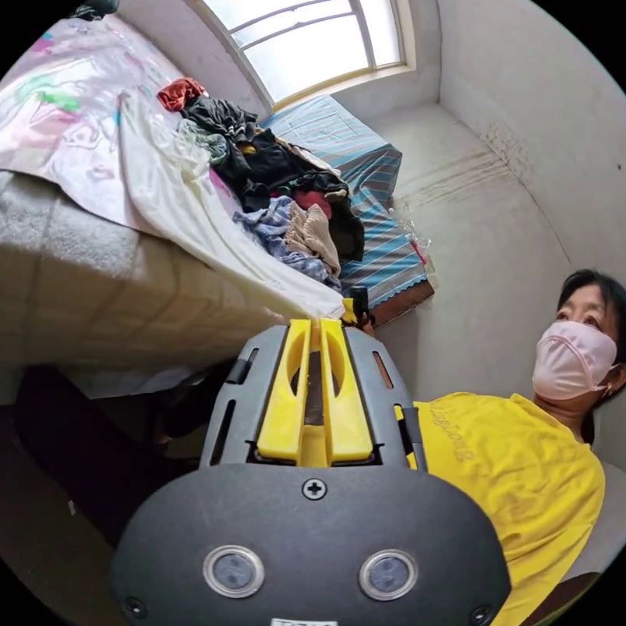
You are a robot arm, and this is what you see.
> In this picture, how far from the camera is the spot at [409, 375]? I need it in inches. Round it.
about 80 in
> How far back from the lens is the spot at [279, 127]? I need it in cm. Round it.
about 190 cm
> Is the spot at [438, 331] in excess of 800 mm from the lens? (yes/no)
yes
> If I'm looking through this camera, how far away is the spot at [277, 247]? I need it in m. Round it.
about 0.83 m
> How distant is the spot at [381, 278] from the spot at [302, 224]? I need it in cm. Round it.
about 80 cm
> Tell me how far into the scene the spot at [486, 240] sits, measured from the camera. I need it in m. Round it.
about 1.95 m
